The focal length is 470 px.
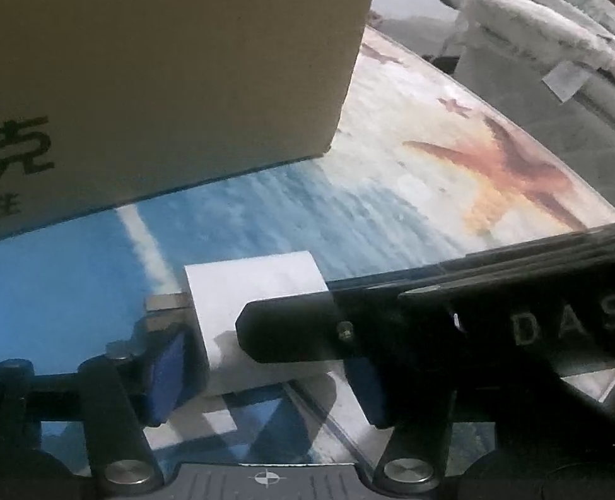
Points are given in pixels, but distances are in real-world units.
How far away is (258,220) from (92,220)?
0.251 ft

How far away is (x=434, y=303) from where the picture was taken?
0.08 m

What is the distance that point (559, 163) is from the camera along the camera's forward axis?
0.34 metres

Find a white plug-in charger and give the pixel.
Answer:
(251, 297)

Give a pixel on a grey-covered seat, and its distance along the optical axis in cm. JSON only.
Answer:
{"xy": [550, 21], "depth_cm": 55.7}

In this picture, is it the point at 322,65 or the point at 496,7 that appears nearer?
the point at 322,65

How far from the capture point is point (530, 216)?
27.6 centimetres

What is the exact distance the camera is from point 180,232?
20.3cm

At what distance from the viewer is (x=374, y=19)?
1913 millimetres

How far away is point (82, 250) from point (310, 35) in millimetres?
137

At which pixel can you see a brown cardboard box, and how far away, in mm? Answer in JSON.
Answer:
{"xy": [65, 110], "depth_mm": 154}

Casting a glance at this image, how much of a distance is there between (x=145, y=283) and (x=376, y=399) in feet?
0.35

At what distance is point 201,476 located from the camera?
0.06m

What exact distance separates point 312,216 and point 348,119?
0.11 meters

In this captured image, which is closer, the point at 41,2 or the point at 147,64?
the point at 41,2

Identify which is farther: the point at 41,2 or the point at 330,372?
the point at 330,372

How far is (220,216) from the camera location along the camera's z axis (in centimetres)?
21.5

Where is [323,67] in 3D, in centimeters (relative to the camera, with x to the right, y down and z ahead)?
(0.9, -8.8, 21.7)

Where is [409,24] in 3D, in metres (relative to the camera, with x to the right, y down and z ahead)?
(0.528, -1.113, 2.148)

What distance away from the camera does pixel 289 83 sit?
0.21m
